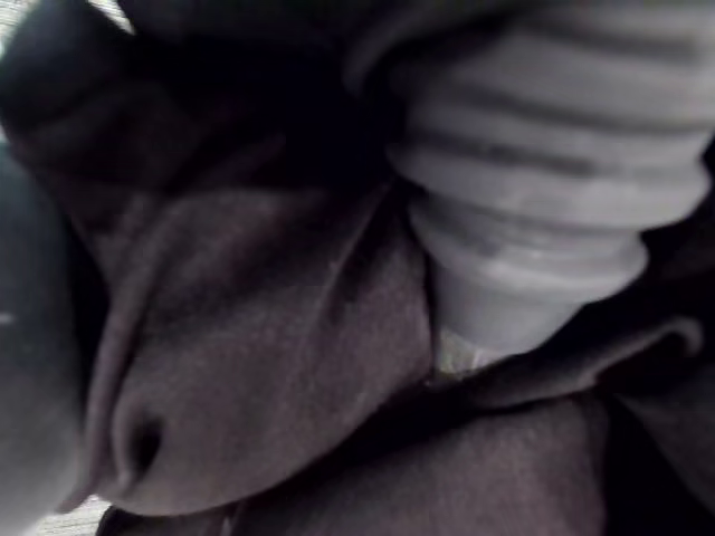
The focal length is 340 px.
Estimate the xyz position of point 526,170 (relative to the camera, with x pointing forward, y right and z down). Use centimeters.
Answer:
(6.5, 3.1, -2.1)

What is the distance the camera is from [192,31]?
8.0 cm

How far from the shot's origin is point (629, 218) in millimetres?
60

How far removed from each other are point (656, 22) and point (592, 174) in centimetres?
4.0

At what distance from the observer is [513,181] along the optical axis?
65mm

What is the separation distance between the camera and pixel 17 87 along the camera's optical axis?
80 millimetres

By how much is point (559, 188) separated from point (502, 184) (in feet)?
0.035

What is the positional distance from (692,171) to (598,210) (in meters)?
0.017

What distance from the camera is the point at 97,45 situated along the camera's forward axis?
83mm

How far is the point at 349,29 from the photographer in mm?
61

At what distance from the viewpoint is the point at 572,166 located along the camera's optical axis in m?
0.064

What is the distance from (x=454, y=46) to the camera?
0.057 meters

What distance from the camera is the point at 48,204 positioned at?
71 millimetres

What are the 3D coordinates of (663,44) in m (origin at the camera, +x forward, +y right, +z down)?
(0.077, 0.069, -0.054)

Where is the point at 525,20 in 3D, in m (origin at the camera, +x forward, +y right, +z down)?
(0.060, 0.029, -0.046)

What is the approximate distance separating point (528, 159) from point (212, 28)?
77 mm
